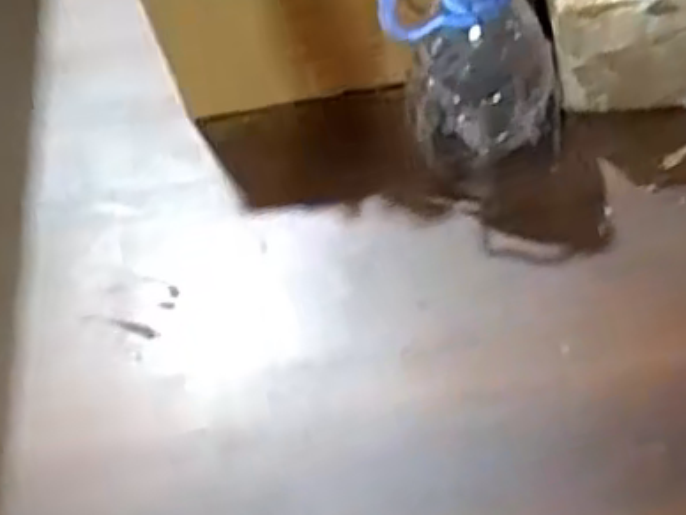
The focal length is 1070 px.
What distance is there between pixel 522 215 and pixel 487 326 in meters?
0.084

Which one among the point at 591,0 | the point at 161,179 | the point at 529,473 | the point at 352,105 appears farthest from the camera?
the point at 352,105

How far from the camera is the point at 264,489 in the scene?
1.936 feet

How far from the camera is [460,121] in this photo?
0.642m

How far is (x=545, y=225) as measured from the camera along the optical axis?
64.5cm

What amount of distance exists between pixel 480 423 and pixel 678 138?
0.229m

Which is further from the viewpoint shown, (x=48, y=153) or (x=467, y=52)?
(x=48, y=153)

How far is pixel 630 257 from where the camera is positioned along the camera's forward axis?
0.621 meters

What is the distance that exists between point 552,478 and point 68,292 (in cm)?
31.3

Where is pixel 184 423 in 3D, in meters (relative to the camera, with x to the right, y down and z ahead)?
(-0.089, 0.095, 0.613)

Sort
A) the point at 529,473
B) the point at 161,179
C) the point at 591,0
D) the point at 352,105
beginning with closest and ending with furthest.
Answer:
the point at 529,473 < the point at 591,0 < the point at 161,179 < the point at 352,105

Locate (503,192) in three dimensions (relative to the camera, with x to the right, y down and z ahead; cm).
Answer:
(10.2, -4.1, 67.5)

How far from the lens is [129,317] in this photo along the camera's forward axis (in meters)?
0.658

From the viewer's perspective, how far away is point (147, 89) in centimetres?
76.5

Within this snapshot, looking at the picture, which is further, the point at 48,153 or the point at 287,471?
the point at 48,153

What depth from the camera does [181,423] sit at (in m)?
0.613

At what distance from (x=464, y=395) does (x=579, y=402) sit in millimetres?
65

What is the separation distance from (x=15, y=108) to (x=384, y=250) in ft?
1.212

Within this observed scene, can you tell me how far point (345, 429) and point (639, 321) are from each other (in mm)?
177

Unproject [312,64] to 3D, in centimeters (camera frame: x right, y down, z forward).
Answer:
(-1.9, -12.6, 71.5)

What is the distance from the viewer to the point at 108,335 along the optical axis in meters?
0.650

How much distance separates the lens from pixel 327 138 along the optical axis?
901 mm
